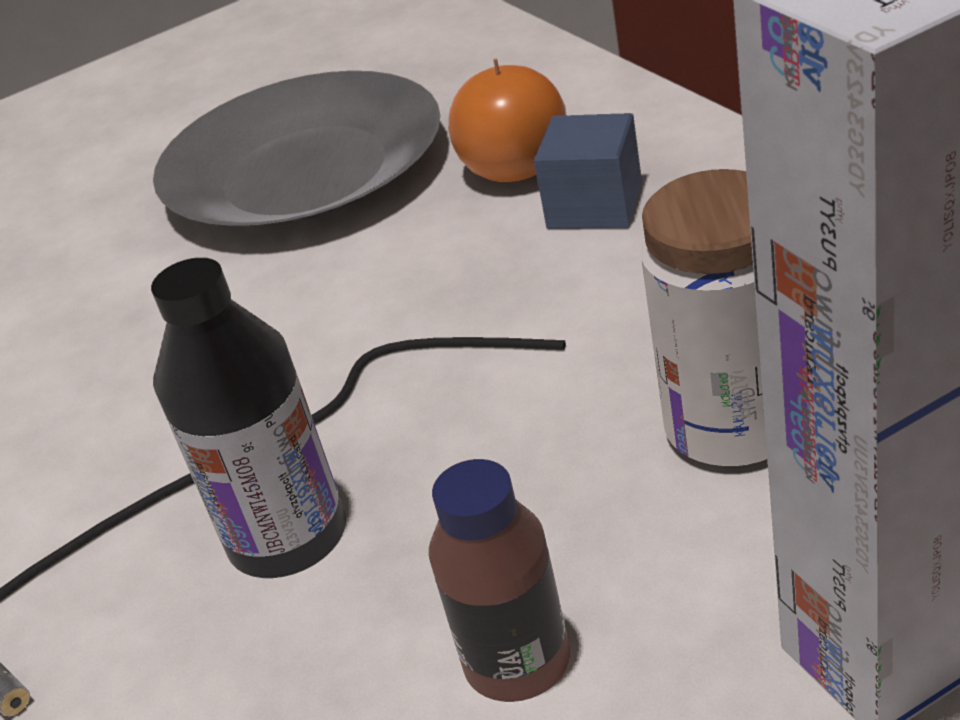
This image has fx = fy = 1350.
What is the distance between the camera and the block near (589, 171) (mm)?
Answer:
The block near (589, 171) sits about 774 mm away.
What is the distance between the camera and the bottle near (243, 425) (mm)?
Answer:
The bottle near (243, 425) sits about 569 mm away.
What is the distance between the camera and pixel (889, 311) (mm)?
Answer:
Pixel (889, 311) sits about 381 mm away.
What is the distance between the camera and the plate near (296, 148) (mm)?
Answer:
The plate near (296, 148) sits about 938 mm away.
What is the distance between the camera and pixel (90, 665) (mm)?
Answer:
Pixel (90, 665) sits about 604 mm away.
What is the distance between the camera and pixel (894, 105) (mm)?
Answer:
Pixel (894, 105) sits about 342 mm away.
